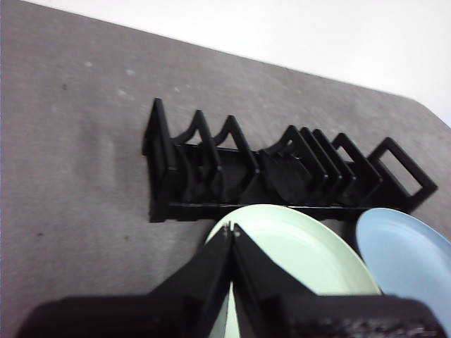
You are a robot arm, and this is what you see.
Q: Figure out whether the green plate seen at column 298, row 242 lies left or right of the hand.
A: Right.
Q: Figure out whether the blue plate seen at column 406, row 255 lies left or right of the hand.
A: Right.
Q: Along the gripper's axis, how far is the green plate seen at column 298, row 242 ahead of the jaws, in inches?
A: 8.3 inches.
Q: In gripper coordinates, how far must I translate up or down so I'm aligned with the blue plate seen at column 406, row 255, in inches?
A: Down: 7.7 inches.
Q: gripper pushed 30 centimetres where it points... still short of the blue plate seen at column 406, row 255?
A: No.
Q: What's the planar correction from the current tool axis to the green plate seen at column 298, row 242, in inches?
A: Right: 3.2 inches; down: 5.6 inches.
